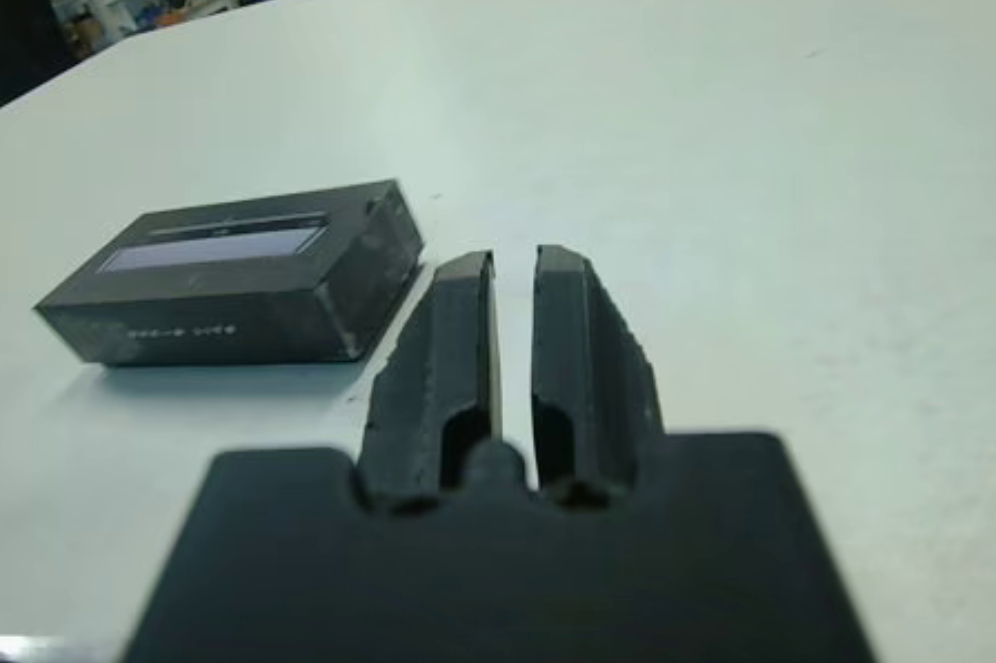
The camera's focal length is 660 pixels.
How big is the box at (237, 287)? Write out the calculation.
Actual span ≈ 12.4 cm
Opposite edges: (41, 315), (416, 263)
Apparent span = √((416 - 41)² + (315 - 263)²) = 379 px
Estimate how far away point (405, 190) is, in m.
0.27
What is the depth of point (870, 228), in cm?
17.0
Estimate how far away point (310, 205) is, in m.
0.21
